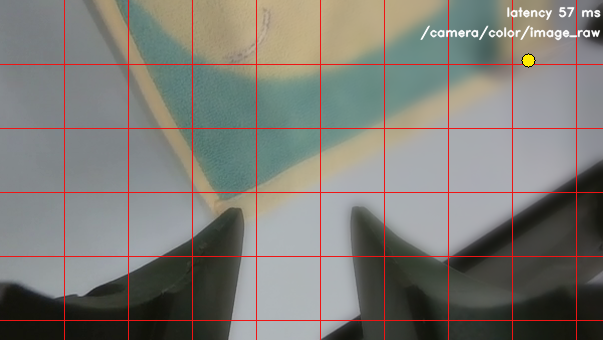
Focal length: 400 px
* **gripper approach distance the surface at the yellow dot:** 12.1 cm
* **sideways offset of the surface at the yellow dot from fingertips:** right: 14.4 cm
